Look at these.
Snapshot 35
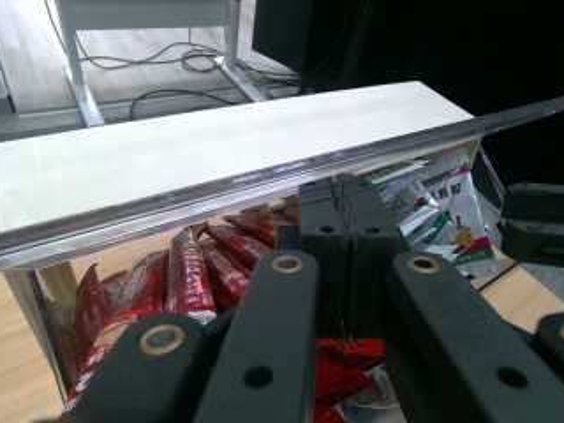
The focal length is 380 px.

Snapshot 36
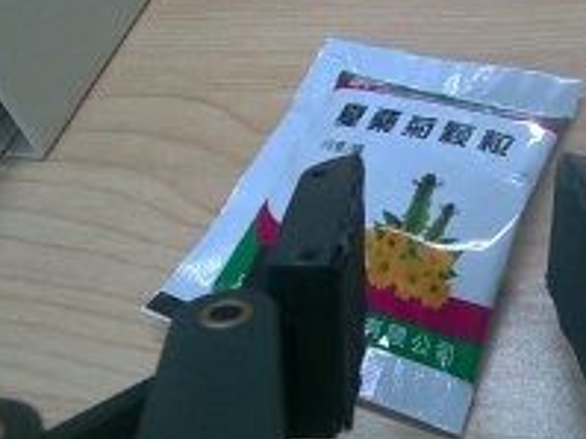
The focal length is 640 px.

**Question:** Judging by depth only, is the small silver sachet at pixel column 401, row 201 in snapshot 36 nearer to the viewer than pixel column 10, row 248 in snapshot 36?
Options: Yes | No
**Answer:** Yes

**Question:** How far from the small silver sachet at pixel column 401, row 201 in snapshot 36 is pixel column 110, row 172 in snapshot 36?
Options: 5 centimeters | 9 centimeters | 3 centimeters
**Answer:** 9 centimeters

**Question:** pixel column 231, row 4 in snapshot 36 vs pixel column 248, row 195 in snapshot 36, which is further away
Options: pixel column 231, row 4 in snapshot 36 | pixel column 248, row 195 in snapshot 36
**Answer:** pixel column 231, row 4 in snapshot 36

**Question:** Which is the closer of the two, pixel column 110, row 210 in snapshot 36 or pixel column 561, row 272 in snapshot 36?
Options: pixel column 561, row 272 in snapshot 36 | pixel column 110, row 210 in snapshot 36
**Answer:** pixel column 561, row 272 in snapshot 36

